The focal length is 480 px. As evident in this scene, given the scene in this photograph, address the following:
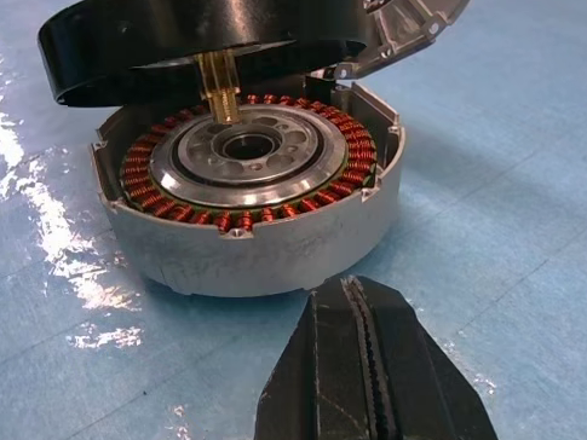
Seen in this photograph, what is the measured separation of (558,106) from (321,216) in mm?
157

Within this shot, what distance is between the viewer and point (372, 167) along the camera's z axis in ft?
0.477

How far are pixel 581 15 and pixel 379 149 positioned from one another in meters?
0.231

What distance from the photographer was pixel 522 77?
24.4 centimetres

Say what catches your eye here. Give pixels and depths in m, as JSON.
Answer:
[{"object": "motor housing", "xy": [252, 198], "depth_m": 0.135}]

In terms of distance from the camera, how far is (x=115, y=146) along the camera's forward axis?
16.0 cm

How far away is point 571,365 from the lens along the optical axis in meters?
0.122

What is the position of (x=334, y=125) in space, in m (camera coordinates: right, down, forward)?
(0.014, -0.032, 0.166)

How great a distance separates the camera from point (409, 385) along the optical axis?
65 mm

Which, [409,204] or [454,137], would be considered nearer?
[409,204]

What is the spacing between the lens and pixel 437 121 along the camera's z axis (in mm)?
218

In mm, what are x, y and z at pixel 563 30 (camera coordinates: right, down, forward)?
(159, -112, 284)

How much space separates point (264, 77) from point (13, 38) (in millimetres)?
255

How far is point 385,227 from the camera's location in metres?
0.141

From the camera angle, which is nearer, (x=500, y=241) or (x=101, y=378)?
(x=101, y=378)

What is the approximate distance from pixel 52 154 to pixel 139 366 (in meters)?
0.127

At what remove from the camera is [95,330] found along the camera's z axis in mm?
138

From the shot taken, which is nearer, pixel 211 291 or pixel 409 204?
pixel 211 291
